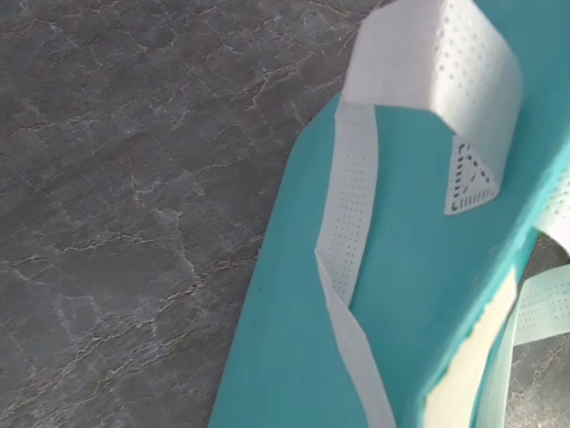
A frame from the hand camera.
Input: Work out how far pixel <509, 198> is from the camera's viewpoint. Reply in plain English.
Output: 7.8 centimeters from the camera.
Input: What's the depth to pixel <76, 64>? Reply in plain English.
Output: About 31.2 centimeters from the camera.
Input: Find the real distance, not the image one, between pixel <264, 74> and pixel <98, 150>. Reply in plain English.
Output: It comes to 11.0 centimeters.
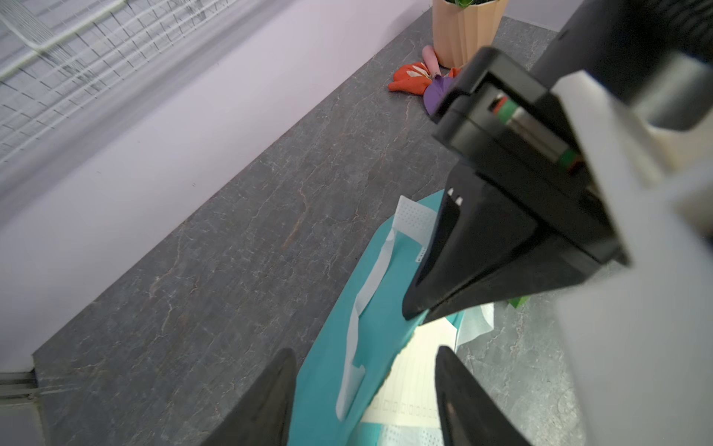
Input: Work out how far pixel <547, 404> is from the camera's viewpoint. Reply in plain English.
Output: 28.5 centimeters from the camera.
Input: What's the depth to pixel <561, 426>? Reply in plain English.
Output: About 27.6 centimeters from the camera.
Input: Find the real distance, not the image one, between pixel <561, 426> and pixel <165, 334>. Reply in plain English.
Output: It comes to 54.1 centimeters.
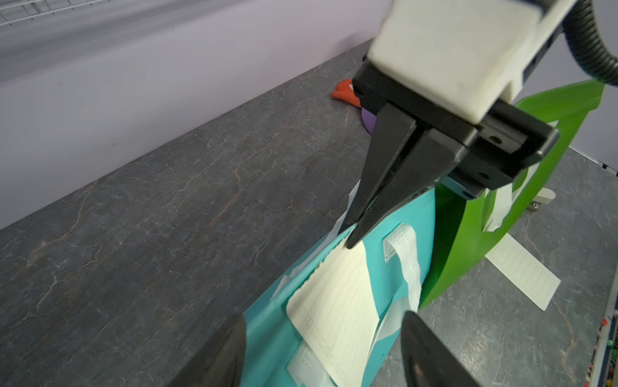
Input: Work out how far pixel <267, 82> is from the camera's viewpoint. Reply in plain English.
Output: 54.4 centimeters from the camera.
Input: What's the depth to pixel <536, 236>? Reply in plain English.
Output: About 40.8 centimeters from the camera.
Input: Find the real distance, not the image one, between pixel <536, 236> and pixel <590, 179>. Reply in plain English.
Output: It comes to 23.5 centimeters.
